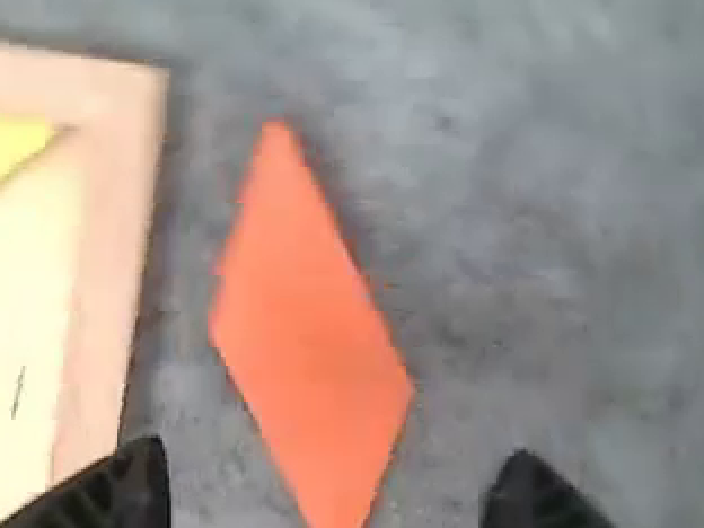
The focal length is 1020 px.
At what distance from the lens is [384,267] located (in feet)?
0.566

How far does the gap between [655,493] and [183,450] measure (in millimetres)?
86

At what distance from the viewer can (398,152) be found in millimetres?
170

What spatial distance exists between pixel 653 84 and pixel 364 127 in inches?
1.93

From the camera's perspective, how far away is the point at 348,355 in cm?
17.3

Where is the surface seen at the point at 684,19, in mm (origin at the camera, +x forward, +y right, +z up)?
(178, 53, 40)

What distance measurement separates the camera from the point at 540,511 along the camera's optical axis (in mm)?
114

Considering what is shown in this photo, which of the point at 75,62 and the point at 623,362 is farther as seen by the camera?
the point at 623,362

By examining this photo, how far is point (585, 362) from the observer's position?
185 millimetres

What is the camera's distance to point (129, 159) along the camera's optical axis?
15.6cm

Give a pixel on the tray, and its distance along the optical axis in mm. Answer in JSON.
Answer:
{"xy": [116, 244], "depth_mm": 158}

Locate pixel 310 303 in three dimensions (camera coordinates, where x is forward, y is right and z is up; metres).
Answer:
(0.170, -0.007, -0.007)

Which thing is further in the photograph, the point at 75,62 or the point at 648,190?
the point at 648,190

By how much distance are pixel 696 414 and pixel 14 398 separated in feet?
0.391

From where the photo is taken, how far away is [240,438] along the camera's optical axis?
17.2cm

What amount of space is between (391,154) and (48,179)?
2.17 inches

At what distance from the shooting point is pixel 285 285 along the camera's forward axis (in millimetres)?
168
